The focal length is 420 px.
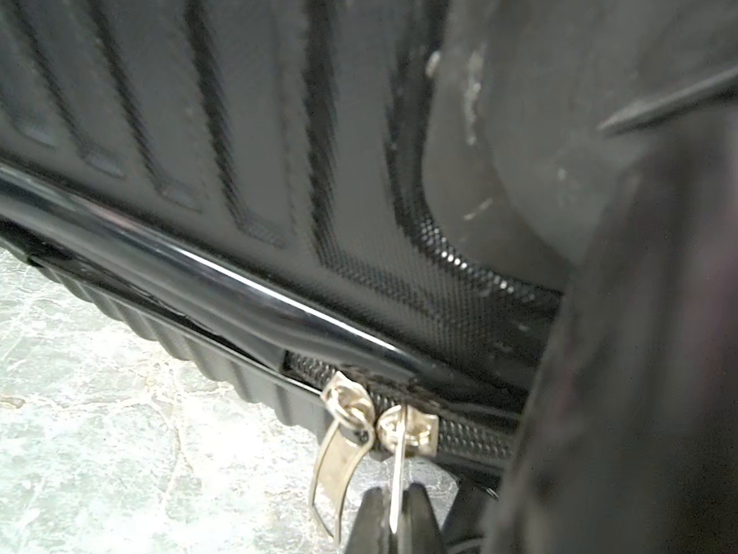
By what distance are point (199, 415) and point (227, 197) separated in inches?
5.92

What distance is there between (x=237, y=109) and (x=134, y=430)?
18.0cm

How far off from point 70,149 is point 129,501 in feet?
0.476

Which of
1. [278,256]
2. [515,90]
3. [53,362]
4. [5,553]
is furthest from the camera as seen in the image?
[53,362]

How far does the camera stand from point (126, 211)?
104mm

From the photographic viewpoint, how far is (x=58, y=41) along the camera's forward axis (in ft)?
0.247

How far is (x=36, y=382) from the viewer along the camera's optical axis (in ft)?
0.684

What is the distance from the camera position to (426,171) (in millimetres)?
63

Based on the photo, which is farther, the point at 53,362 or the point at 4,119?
the point at 53,362

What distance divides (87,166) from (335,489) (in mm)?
91

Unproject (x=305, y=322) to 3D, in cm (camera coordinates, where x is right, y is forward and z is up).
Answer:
(-1.4, 9.8, -1.0)

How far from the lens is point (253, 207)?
82 mm

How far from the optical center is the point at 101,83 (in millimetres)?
77

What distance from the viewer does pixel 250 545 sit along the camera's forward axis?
0.562 feet

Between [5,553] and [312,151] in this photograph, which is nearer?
[312,151]

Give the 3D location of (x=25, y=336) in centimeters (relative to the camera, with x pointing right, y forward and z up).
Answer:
(-17.2, 22.3, -2.8)

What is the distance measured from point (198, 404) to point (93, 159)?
139 mm

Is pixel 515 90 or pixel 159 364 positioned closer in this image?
pixel 515 90

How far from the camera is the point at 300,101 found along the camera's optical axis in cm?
6.1

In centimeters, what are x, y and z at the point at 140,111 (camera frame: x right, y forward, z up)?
(-4.0, 7.7, 2.7)

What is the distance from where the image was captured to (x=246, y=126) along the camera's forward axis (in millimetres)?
68

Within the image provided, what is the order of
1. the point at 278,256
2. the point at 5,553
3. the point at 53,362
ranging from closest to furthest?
the point at 278,256
the point at 5,553
the point at 53,362

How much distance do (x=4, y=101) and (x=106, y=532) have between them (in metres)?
0.154
